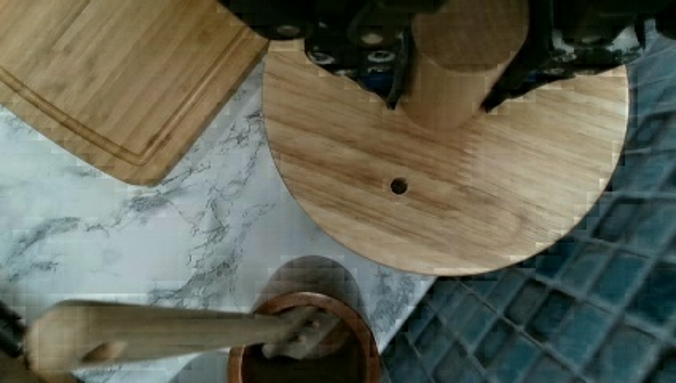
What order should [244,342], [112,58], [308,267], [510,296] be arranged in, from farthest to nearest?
[112,58] → [308,267] → [510,296] → [244,342]

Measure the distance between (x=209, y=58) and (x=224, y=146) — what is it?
0.246 ft

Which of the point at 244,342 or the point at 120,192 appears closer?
the point at 244,342

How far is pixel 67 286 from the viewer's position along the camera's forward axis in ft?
1.399

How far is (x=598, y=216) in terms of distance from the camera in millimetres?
306

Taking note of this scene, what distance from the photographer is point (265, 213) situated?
0.434 m

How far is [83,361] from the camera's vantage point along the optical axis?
0.140 m

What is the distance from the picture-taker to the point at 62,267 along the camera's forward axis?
0.427 metres

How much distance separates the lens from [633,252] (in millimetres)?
253

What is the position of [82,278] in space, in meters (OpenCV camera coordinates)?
(-0.228, 0.080, 0.427)

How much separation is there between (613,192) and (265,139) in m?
0.274

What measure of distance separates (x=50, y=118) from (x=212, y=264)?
7.10 inches

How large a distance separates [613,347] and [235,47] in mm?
347

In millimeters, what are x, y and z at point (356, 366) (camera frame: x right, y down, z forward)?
(7, 124, 341)

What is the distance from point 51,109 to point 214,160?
0.450 feet

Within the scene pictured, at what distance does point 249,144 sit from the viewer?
435 millimetres

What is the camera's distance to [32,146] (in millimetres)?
427

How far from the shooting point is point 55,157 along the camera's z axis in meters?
0.428

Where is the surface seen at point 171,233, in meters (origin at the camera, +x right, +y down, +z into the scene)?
(-0.152, 0.041, 0.431)

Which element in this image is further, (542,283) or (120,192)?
(120,192)

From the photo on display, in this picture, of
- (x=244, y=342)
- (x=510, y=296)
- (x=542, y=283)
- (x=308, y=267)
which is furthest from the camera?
(x=308, y=267)

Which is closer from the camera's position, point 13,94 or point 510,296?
point 510,296

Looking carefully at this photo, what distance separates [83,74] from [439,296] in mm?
356
